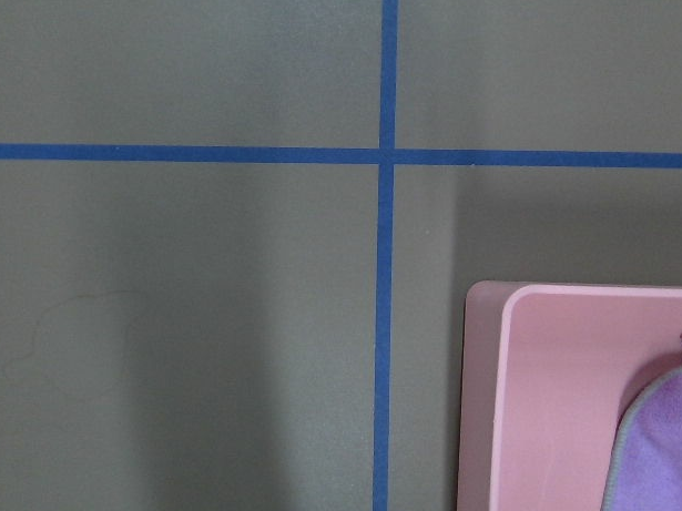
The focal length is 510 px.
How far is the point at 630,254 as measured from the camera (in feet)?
1.09

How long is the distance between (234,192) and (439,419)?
201mm

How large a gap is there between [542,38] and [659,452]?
0.27 metres

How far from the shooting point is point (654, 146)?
330 mm

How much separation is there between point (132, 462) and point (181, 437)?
37 mm

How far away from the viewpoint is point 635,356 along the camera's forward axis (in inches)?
13.15

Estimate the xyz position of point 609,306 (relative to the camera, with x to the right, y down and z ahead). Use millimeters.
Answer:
(174, 33, 332)

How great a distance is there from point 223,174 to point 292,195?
1.81 inches

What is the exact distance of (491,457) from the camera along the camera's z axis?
0.24m

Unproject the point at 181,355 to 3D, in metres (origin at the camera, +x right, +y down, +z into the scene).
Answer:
(-0.104, 0.065, 0.335)

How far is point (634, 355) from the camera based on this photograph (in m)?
0.33

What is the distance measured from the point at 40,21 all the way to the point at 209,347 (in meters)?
0.23

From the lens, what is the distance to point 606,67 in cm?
32.6

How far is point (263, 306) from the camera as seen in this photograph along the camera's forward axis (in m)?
0.33

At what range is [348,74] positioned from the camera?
0.33 m

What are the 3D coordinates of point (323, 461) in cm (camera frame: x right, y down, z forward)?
(-1.2, 13.7, 34.1)

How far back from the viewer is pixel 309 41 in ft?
1.06

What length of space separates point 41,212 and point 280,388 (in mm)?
191
